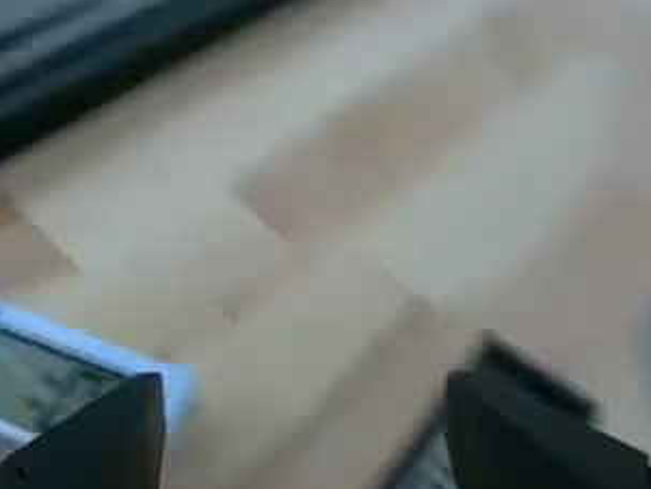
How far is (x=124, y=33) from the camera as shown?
0.833 feet

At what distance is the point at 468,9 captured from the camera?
1.039ft

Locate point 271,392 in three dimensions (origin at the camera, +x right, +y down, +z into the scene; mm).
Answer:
(-15, 40, 187)

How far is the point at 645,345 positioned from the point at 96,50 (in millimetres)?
205

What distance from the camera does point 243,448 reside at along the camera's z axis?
17.6 cm

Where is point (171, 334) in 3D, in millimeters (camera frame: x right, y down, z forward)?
(-43, 25, 193)

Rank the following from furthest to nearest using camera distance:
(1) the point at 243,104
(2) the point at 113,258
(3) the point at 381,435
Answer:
(1) the point at 243,104 → (2) the point at 113,258 → (3) the point at 381,435

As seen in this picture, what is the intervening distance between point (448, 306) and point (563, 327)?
3.5cm

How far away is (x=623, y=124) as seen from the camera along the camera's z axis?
283mm

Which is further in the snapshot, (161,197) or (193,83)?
(193,83)

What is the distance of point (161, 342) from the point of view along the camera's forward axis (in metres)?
0.191

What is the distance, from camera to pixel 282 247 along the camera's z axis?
0.718ft

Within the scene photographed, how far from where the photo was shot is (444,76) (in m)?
0.286

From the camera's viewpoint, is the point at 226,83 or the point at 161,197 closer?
the point at 161,197

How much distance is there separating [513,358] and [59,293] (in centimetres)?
12.7

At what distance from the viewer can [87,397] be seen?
0.538ft

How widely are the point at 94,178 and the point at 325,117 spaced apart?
8.7 cm

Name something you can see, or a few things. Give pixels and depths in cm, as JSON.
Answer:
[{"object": "white label-faced rectangle", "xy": [35, 371], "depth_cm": 16.5}]
